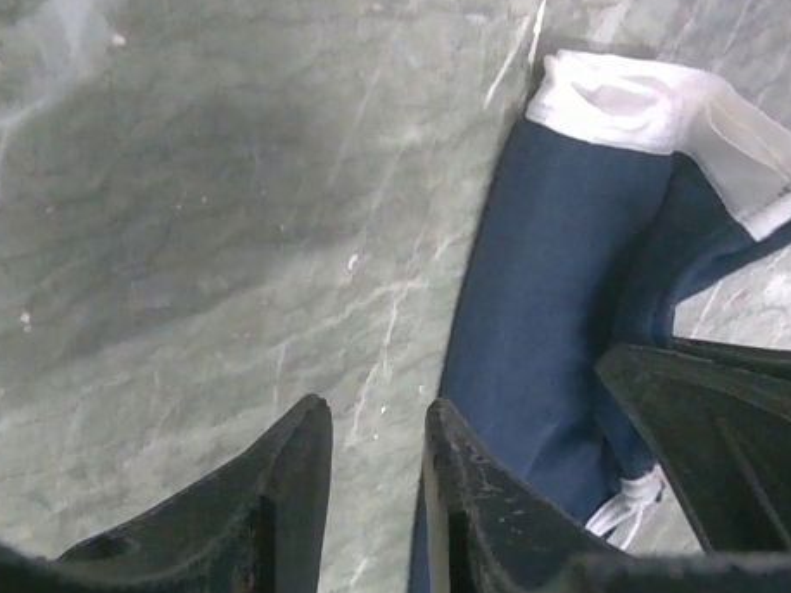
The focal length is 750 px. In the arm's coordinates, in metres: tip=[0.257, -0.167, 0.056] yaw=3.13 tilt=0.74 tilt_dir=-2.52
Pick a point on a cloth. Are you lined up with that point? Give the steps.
Cloth: pixel (658, 185)
Spot straight below the gripper: (267, 320)
Gap right in the image ≈ 0.124 m
Gap up in the image ≈ 0.017 m
Image right, in the arm's axes = (cos(yaw), sin(yaw)) = (cos(3.13), sin(3.13)) = (-1.000, 0.012)
Image up, in the arm's axes = (-sin(yaw), cos(yaw)) = (-0.012, -1.000)
Move = gap right · image right + gap up · image up = 0.124 · (-1.000, 0.012) + 0.017 · (-0.012, -1.000) = (-0.124, -0.016) m
New position = tip + move = (0.257, -0.167) + (-0.124, -0.016) = (0.133, -0.183) m
Distance to move = √((-0.124)² + (-0.016)²) = 0.125 m
Lined up (within 0.02 m)? 0.125 ≥ 0.02, so no
